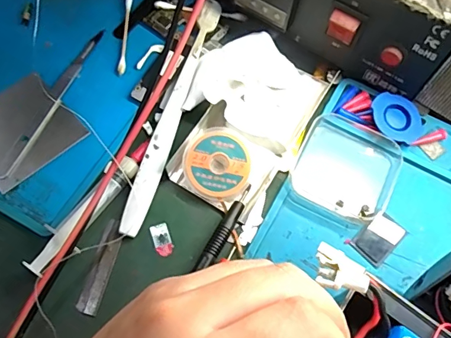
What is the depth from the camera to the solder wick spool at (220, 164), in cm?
28.3
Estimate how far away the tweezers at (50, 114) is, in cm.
30.2
